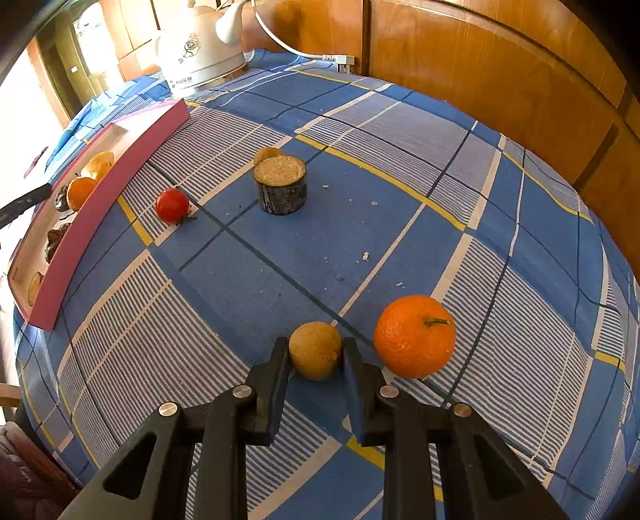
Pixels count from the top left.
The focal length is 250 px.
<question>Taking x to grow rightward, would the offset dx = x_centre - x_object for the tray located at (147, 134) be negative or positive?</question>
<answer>Positive.</answer>
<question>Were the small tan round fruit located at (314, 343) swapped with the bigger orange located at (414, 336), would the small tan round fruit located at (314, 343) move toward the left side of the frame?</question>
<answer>No.</answer>
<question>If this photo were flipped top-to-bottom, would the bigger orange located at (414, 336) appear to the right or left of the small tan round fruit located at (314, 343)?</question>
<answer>Right.</answer>
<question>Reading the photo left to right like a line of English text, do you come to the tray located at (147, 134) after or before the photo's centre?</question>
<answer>Before.</answer>
